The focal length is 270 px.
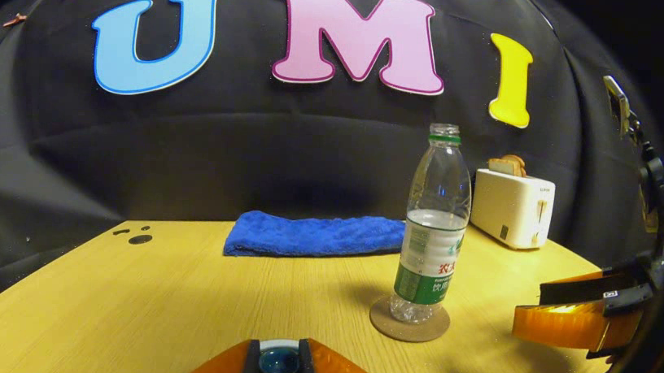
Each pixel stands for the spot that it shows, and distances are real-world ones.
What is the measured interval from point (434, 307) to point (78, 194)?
0.822m

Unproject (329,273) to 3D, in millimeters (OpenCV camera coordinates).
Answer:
(1, 147, 368)

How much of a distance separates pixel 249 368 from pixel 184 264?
34.4 cm

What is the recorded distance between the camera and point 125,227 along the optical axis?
505mm

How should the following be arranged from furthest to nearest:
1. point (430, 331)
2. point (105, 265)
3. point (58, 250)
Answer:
point (58, 250), point (105, 265), point (430, 331)

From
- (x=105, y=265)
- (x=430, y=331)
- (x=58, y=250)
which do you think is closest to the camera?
(x=430, y=331)

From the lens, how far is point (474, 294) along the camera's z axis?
29.7 cm

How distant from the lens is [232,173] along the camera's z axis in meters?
0.522

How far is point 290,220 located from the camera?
575 mm

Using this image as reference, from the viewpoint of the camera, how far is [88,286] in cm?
22.5

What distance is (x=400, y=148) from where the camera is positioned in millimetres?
560

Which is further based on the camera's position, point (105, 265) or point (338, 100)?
point (338, 100)

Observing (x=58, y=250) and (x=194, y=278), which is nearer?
(x=194, y=278)

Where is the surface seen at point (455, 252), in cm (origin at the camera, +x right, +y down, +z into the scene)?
(12.0, 6.4, 21.8)

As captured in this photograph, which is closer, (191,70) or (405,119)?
(191,70)

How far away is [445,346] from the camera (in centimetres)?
19.9

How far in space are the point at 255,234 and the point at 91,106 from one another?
0.530 metres

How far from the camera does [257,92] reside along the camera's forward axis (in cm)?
47.2

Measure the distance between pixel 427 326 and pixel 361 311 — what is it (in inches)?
3.27

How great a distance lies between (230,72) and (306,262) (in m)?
0.438

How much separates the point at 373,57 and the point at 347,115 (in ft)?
0.525

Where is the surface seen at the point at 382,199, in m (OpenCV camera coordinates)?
(0.120, 0.032, 0.596)

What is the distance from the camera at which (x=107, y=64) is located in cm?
35.0
